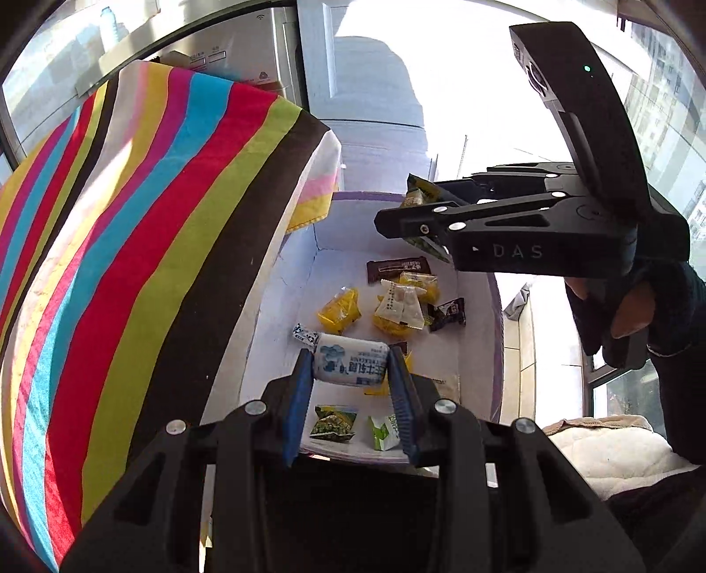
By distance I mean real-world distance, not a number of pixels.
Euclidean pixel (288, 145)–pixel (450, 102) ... 27.1cm
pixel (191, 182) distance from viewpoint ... 21.6cm
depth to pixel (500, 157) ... 37.2cm
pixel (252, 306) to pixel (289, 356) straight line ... 18.3cm
